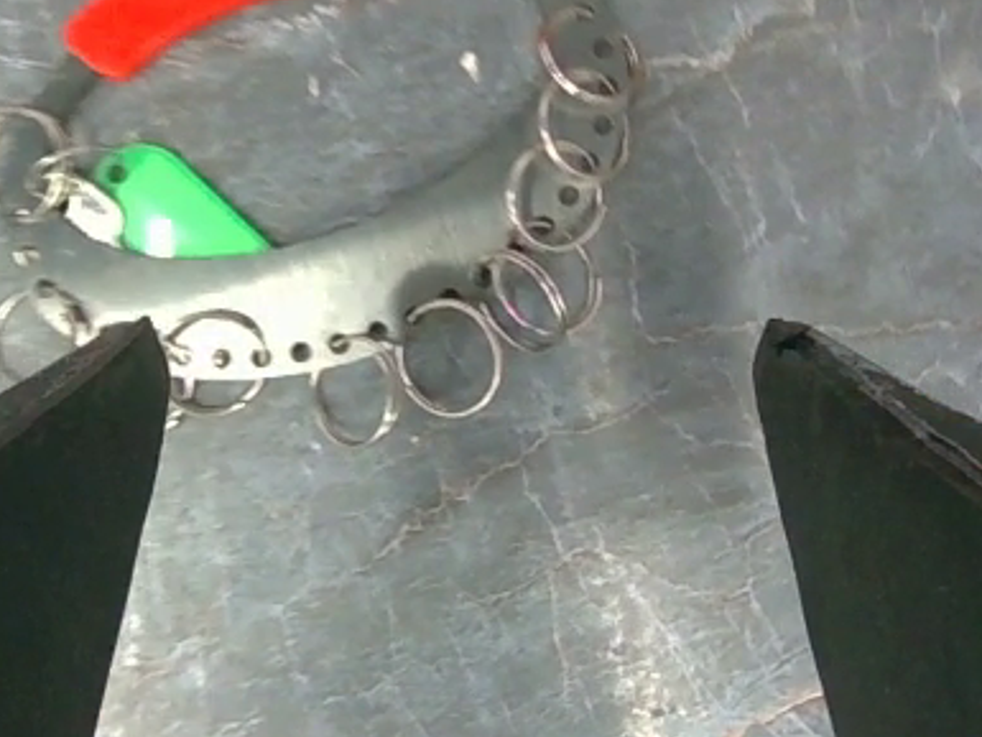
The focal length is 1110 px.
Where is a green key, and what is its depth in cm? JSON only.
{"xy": [179, 220], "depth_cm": 22.9}
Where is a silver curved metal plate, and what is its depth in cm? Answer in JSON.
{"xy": [330, 294], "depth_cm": 22.7}
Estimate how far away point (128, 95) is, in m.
0.232
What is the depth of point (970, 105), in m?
0.229
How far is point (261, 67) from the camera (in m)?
0.232
